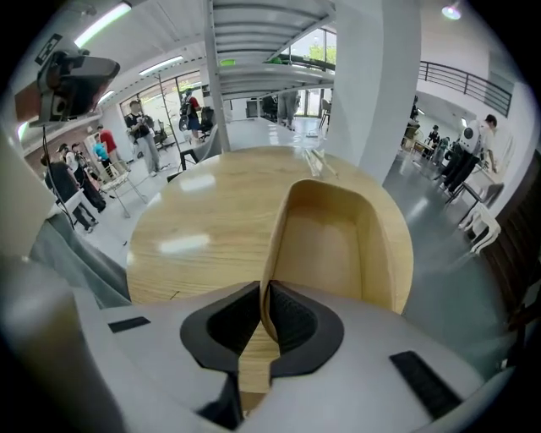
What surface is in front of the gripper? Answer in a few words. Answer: A round, light wooden tabletop
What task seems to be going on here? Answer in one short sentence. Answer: The gripper seems to be reaching for or handling the open tan container.
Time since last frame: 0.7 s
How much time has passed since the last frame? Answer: 0.7 s have passed since the last frame.
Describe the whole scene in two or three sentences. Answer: A wide-angle view looks past a gripper with black fingers at a round, light wooden table holding an open tan container. Around it is a bright indoor space with a white pillar, metal framework and large windows. Several people are standing or sitting in the background.
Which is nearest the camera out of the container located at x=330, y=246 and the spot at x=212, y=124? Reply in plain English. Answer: Weighing the container located at x=330, y=246 against the spot at x=212, y=124 for camera distance, the nearer is the container located at x=330, y=246.
